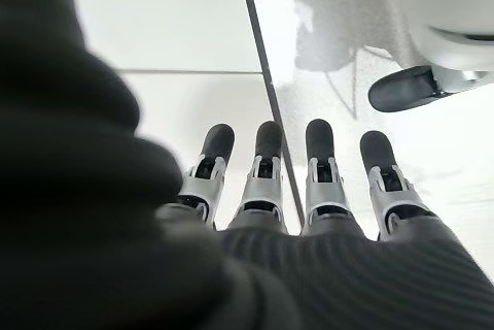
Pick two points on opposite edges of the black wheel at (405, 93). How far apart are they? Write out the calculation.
Actual span ≈ 6.3 cm
Endpoints: (398, 71), (410, 107)
Span in pixels = √((410 − 398)² + (107 − 71)²) = 38 px
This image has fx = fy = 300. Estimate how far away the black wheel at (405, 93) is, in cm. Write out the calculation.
Depth = focal length × actual span ÷ span in pixels = 300 × 6.3 ÷ 38 = 49.7 cm
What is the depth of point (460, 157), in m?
0.523
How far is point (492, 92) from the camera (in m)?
0.494
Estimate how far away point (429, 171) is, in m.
0.540
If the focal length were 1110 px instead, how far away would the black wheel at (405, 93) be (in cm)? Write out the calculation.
Depth = focal length × actual span ÷ span in pixels = 1110 × 6.3 ÷ 38 = 184.0 cm
